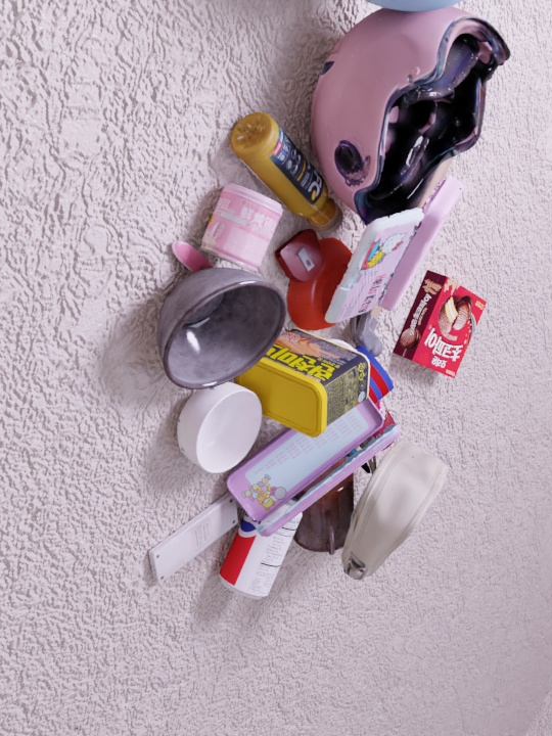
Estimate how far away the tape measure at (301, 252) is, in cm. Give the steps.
Edges: (302, 230), (302, 282)
Real size ≈ 6.1 cm
Size in pixels = 282 - 230 = 52 px
Focal length ≈ 940 px
Distance from the camera = focal length × real size / size in pixels = 940 × 6.1 / 52 = 110.3 cm
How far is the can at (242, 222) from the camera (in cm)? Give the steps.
Edges: (254, 190), (225, 261)
Real size ≈ 8.0 cm
Size in pixels = √((254 - 225)² + (261 - 190)²) = 77 px
Distance from the camera = focal length × real size / size in pixels = 940 × 8.0 / 77 = 97.7 cm
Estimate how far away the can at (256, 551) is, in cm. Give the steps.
Edges: (298, 513), (260, 597)
Real size ≈ 12.0 cm
Size in pixels = √((298 - 260)² + (597 - 513)²) = 92 px
Distance from the camera = focal length × real size / size in pixels = 940 × 12.0 / 92 = 122.6 cm
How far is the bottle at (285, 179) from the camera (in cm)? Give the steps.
Edges: (238, 119), (338, 225)
Real size ≈ 15.9 cm
Size in pixels = √((338 - 238)² + (225 - 119)²) = 146 px
Distance from the camera = focal length × real size / size in pixels = 940 × 15.9 / 146 = 102.4 cm
